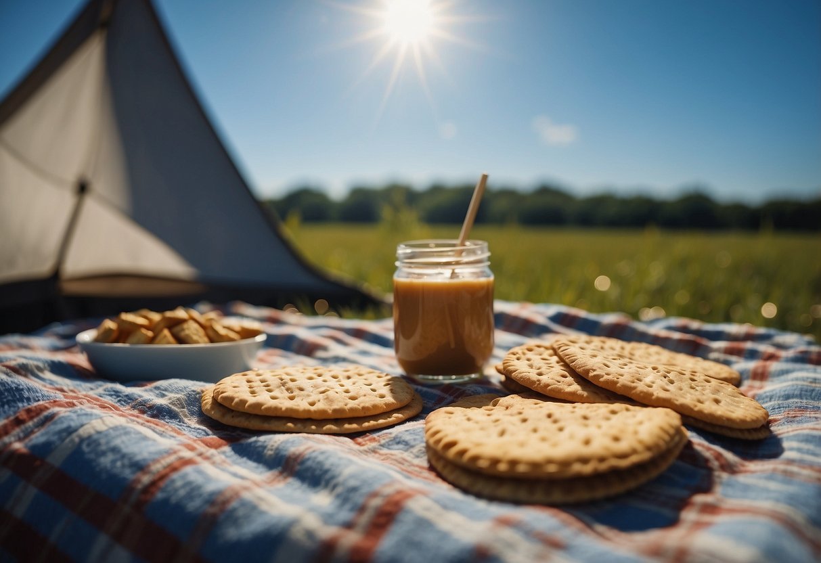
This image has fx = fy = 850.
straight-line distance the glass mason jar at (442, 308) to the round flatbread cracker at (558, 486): 21.4 cm
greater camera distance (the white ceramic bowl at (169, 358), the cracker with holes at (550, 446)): the white ceramic bowl
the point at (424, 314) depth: 59.7 cm
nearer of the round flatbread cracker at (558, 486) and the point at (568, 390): the round flatbread cracker at (558, 486)
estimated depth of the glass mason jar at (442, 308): 59.5 cm
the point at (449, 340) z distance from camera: 59.9 cm
